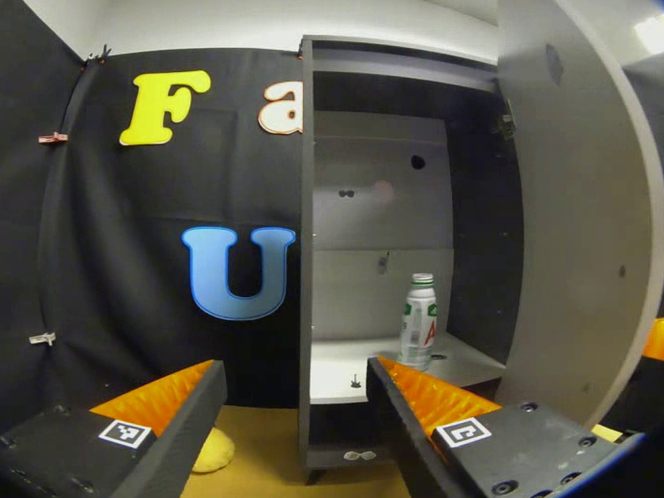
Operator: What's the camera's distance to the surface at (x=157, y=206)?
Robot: Somewhere near 75.4 cm.
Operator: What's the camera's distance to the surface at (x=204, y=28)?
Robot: Somewhere near 76.8 cm.
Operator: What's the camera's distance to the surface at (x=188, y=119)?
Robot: Somewhere near 77.1 cm.
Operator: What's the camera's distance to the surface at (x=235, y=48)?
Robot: Somewhere near 80.9 cm.
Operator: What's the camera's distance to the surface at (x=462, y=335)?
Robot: Somewhere near 66.9 cm.
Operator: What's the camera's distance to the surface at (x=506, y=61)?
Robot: Somewhere near 37.7 cm.
